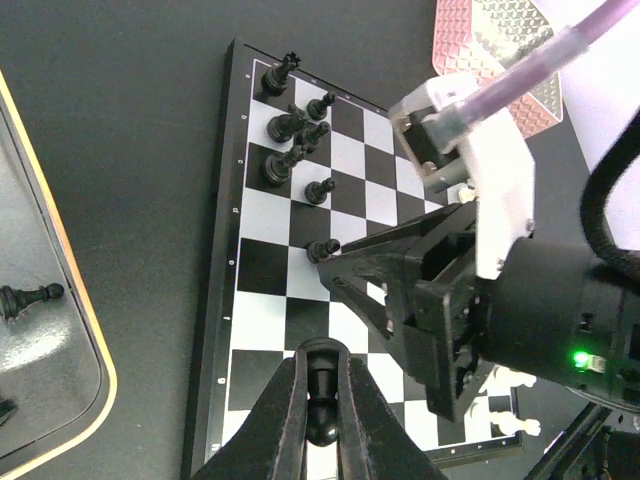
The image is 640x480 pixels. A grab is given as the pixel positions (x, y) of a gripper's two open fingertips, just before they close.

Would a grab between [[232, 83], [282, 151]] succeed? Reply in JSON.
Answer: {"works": false, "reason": "misses"}

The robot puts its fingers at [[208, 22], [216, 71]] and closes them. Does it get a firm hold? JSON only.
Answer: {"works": false, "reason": "misses"}

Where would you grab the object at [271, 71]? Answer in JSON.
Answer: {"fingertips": [[257, 60], [297, 97]]}

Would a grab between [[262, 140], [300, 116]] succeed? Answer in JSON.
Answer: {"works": true}

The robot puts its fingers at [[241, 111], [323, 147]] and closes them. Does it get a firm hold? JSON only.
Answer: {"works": false, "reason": "blocked"}

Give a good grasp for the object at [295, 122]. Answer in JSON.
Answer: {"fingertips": [[275, 108], [286, 147]]}

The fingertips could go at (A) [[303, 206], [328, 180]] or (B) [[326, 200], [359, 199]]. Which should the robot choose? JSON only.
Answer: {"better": "A", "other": "finger_hits_object"}

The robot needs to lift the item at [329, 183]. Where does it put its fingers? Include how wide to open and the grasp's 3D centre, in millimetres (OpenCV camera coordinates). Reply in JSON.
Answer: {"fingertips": [[313, 173], [320, 212]], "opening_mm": 27, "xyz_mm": [-3, -33, 260]}

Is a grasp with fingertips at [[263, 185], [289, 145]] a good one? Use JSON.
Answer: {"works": true}

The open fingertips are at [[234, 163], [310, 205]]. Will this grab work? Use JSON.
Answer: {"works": false, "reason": "slips"}

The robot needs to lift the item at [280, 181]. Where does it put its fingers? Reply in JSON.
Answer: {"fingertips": [[261, 145], [297, 190]]}

